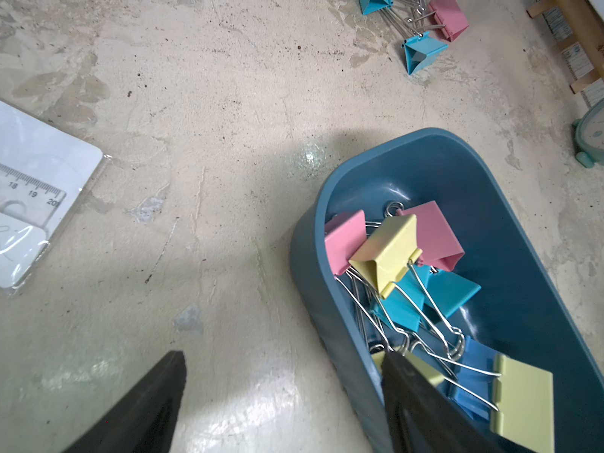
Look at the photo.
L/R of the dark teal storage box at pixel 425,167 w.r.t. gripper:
right
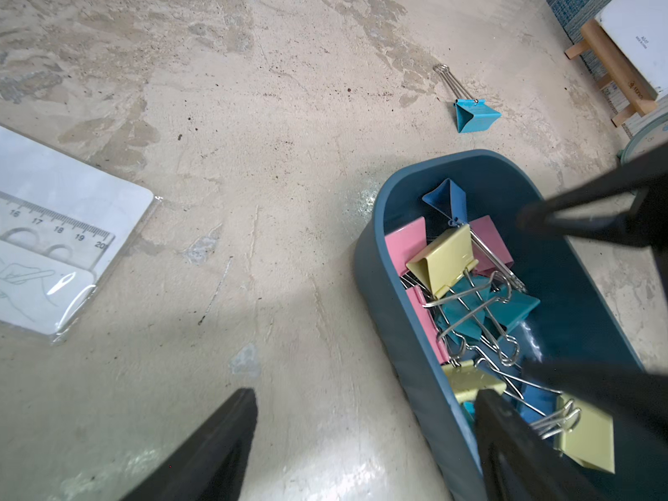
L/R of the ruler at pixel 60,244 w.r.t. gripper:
left
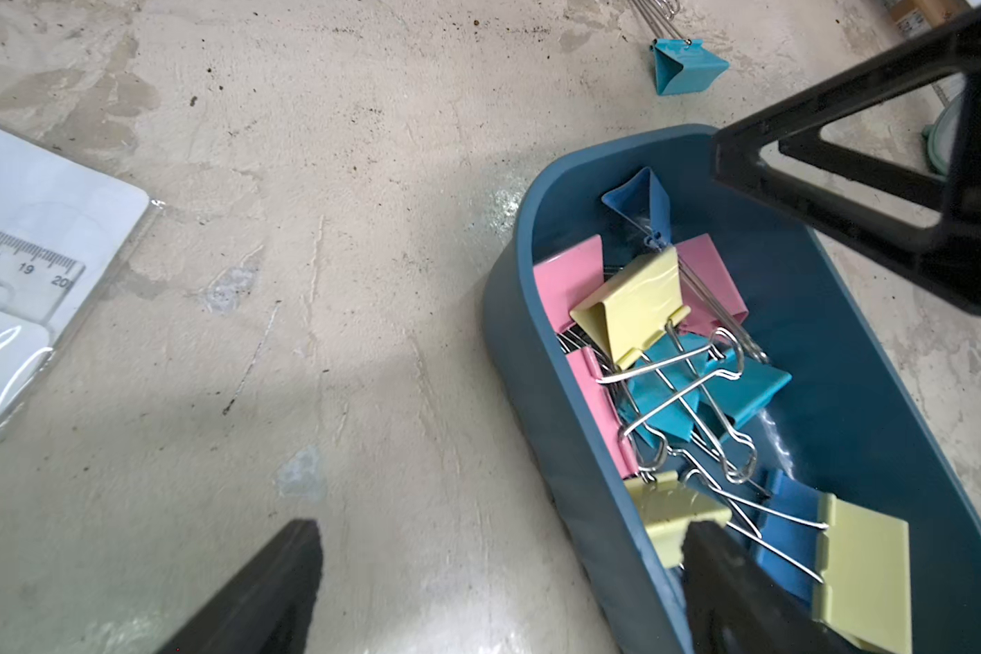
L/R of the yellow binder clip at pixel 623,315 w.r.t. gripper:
right
